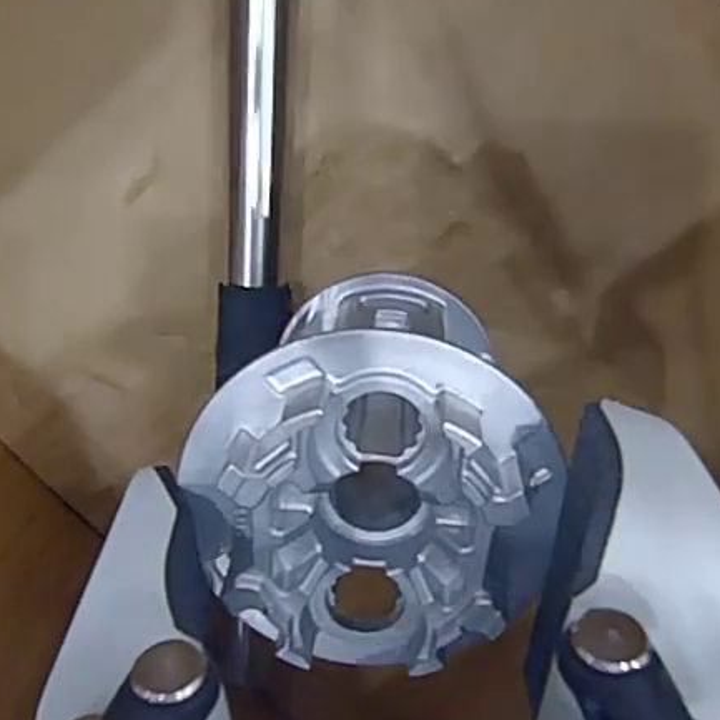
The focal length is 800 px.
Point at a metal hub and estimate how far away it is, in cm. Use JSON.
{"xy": [373, 484], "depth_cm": 11.9}
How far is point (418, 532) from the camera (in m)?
0.117
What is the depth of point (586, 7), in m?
0.181
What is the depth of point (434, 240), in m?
0.202
